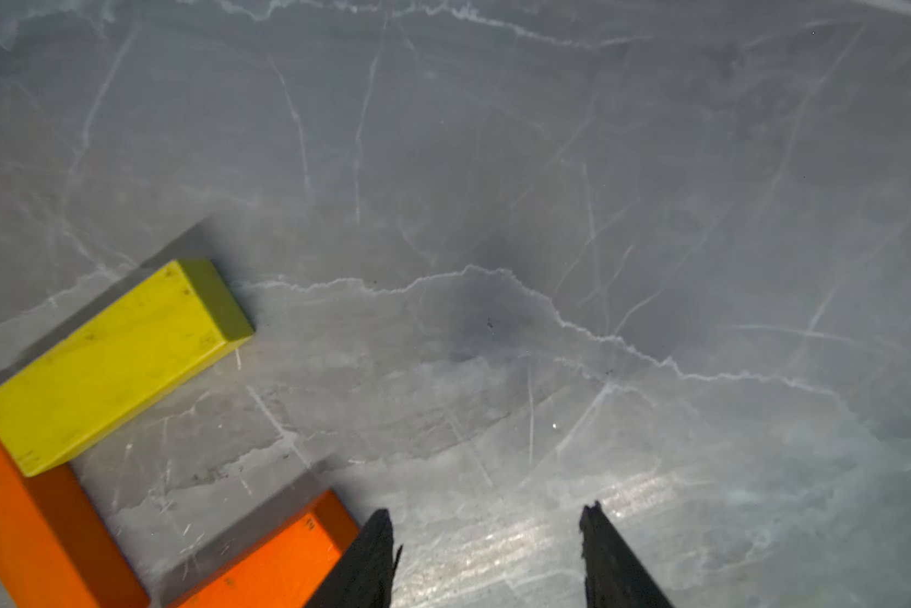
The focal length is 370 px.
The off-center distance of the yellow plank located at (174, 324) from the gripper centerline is 10.2 centimeters left.
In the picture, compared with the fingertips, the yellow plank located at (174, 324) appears higher.
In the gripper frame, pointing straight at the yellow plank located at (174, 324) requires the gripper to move up.
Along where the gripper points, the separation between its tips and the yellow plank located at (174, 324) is 4.1 centimeters.
